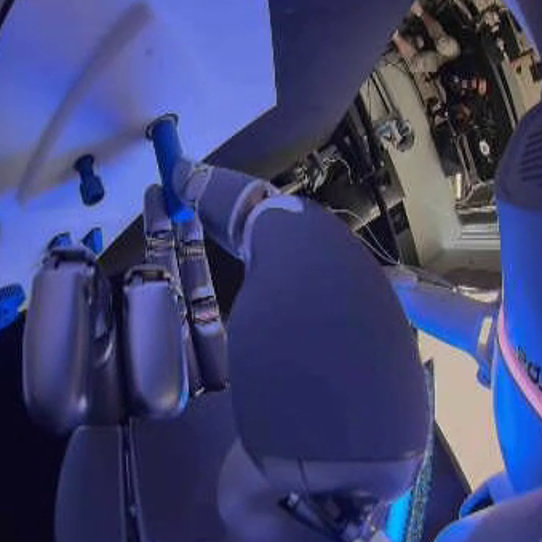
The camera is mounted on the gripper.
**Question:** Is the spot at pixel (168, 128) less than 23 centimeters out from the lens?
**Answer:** yes

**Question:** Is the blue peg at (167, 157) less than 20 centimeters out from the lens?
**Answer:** yes

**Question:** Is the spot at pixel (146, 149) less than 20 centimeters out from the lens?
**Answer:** yes

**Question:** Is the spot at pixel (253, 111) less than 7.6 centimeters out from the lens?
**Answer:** no

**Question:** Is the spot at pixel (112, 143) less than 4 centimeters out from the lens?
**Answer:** no

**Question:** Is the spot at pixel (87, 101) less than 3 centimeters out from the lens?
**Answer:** no

